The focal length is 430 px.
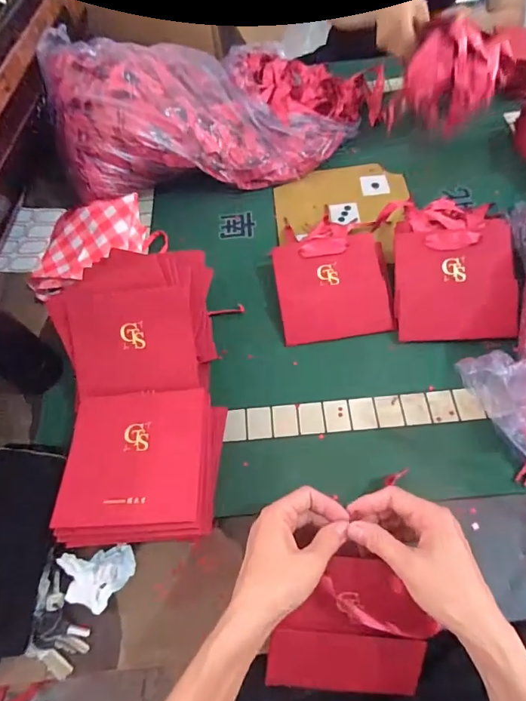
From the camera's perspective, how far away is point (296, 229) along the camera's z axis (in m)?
0.65

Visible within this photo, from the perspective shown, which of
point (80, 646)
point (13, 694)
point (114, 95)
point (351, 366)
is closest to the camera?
point (80, 646)

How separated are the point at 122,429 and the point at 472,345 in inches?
16.45

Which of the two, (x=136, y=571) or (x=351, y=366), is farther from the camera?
(x=351, y=366)

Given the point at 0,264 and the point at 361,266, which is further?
the point at 0,264

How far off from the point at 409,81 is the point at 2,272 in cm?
67.5

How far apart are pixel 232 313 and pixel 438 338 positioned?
0.27 metres

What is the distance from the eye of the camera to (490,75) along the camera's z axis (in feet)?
2.01

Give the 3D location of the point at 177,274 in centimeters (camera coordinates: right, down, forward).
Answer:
(-10.1, -9.0, 50.5)

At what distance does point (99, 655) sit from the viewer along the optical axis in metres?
0.42

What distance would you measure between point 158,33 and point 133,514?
0.85 metres

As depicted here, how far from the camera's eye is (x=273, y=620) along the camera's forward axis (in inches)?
12.47

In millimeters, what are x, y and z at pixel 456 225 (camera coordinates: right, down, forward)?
(251, -162, 551)

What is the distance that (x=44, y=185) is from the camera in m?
0.74

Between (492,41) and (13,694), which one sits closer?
(492,41)

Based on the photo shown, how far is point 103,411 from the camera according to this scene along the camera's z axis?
0.46 m

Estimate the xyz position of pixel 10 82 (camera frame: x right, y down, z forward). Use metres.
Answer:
(-0.333, -0.353, 0.562)

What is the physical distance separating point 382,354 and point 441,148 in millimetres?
378

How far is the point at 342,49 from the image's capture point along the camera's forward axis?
42.58 inches

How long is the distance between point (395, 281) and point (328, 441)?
0.23 metres

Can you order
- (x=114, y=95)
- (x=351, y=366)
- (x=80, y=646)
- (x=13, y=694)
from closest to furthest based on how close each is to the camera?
(x=80, y=646), (x=351, y=366), (x=114, y=95), (x=13, y=694)

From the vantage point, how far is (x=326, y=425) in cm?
50.1

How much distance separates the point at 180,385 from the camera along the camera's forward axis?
0.47 m
